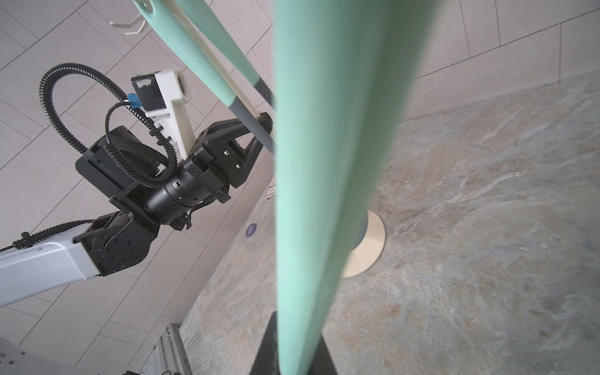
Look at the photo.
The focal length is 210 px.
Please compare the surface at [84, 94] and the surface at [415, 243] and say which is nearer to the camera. The surface at [415, 243]
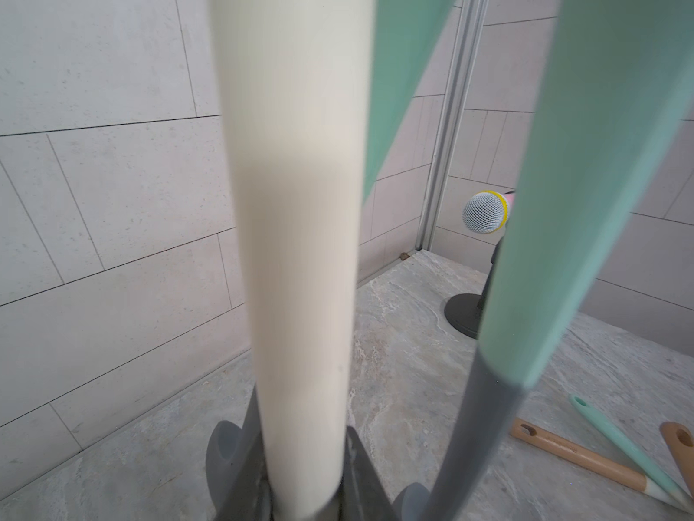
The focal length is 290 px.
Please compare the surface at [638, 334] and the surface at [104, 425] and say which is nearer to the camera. The surface at [104, 425]
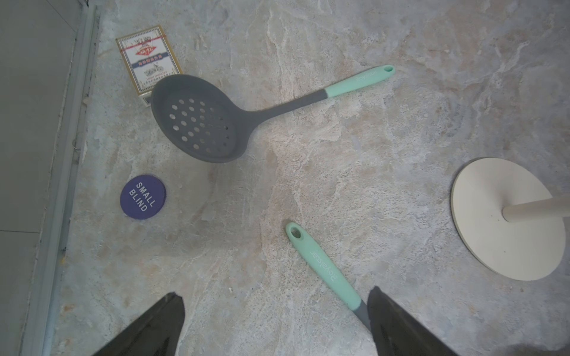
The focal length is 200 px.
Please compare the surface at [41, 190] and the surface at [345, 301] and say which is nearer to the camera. The surface at [345, 301]
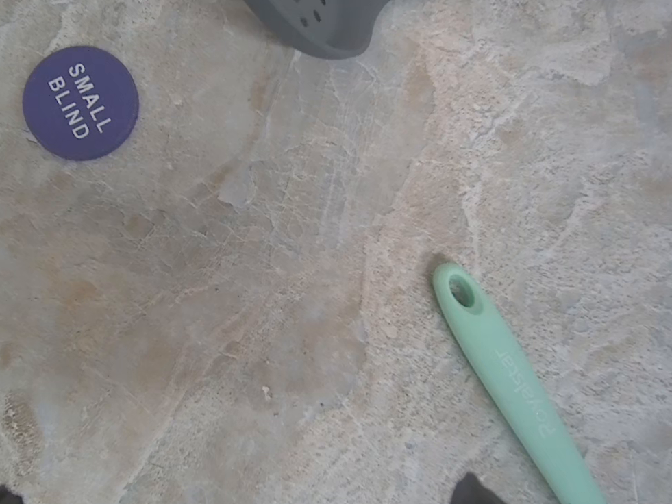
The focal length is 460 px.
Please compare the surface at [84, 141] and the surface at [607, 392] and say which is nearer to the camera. The surface at [84, 141]
